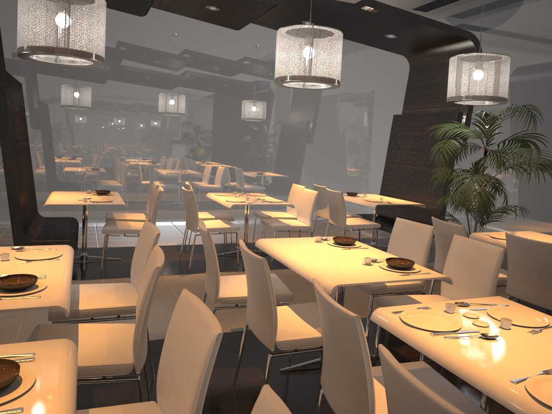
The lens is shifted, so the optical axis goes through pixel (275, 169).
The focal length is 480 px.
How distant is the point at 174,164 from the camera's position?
7.88 m

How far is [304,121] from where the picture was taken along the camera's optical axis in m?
8.71

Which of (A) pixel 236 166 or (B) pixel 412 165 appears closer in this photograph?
(B) pixel 412 165

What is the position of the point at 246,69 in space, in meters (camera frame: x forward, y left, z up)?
(8.23, 0.52, 1.73)

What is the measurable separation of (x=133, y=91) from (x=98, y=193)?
2533 millimetres

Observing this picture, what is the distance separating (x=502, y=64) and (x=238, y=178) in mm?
4648

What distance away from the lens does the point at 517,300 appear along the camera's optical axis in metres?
3.81

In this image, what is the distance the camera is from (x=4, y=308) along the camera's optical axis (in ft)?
6.13

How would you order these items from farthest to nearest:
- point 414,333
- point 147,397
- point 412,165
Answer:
point 412,165 → point 147,397 → point 414,333

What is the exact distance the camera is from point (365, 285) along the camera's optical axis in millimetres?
3337

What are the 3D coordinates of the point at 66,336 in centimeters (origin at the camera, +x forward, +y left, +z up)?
(225, 99, -79)

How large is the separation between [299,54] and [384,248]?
360 centimetres

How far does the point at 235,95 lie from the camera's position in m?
8.18

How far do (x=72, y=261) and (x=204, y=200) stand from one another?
538 cm

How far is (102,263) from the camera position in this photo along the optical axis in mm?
4876

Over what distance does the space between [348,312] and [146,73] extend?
22.1ft

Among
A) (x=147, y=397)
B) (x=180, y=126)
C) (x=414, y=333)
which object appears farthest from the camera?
(x=180, y=126)

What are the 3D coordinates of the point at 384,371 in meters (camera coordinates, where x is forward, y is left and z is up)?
(1.32, -0.30, -0.56)

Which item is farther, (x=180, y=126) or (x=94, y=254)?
(x=180, y=126)

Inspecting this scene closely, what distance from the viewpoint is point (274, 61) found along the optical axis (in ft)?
27.6

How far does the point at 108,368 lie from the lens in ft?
6.58

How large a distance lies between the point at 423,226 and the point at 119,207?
5.37 m
